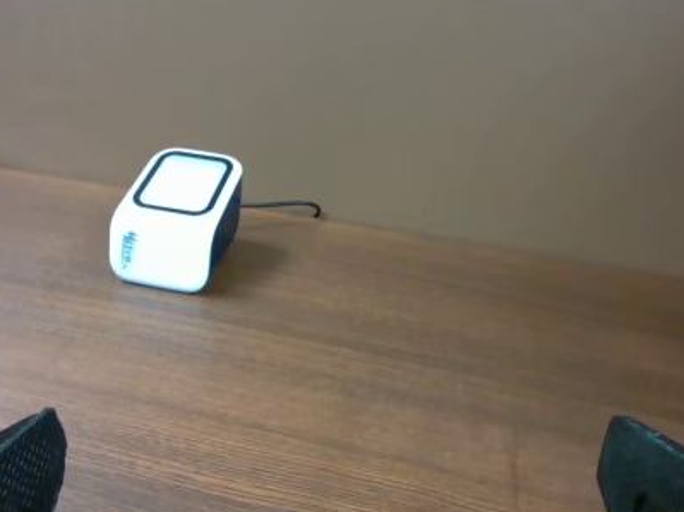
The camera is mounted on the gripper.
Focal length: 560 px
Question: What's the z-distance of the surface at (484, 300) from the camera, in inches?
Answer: ~20.3in

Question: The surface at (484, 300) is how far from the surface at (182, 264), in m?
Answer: ~0.271m

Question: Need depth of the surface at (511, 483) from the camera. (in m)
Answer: ~0.331m

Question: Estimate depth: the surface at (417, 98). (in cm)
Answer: ~56.8cm

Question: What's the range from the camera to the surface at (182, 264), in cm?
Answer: ~46.0cm

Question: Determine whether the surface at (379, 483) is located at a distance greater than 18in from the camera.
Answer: no

